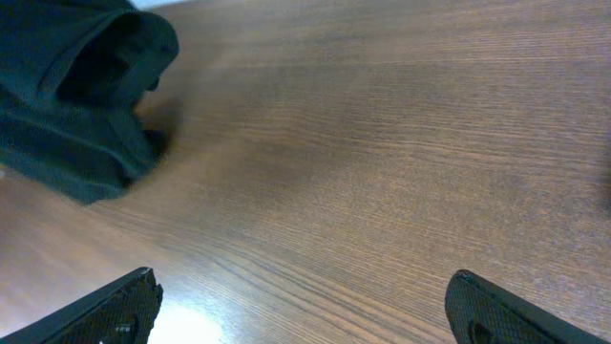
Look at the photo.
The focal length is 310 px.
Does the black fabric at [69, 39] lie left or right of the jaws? left
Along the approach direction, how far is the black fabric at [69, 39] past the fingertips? about 8.7 in
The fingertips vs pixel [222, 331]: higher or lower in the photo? higher
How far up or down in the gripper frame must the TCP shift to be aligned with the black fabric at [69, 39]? 2.5 in up
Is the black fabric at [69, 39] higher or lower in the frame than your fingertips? higher
